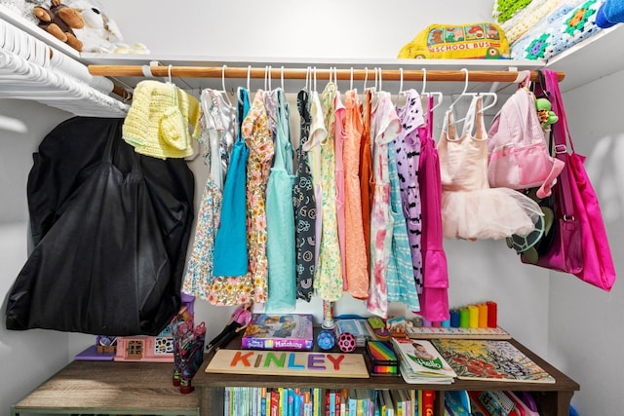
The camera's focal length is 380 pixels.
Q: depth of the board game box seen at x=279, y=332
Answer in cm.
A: 128.6 centimeters
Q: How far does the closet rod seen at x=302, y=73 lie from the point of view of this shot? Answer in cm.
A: 105.6 centimeters
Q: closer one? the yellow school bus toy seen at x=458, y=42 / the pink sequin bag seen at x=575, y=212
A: the pink sequin bag
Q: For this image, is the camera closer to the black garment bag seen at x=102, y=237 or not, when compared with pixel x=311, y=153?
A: no
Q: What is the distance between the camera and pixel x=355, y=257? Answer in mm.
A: 1004 millimeters
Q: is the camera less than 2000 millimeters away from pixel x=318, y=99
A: yes
